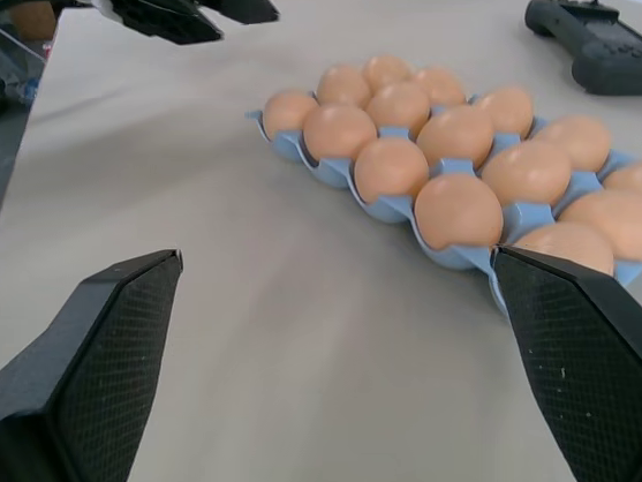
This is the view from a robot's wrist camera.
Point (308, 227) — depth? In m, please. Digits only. 0.280
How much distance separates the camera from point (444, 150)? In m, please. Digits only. 0.281
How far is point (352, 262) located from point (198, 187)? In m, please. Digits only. 0.126
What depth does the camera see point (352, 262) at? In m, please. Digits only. 0.256
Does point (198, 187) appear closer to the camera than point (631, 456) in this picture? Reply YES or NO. NO.
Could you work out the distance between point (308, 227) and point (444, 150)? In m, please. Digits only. 0.097
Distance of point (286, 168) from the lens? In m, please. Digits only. 0.329
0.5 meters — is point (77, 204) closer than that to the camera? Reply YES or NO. YES.
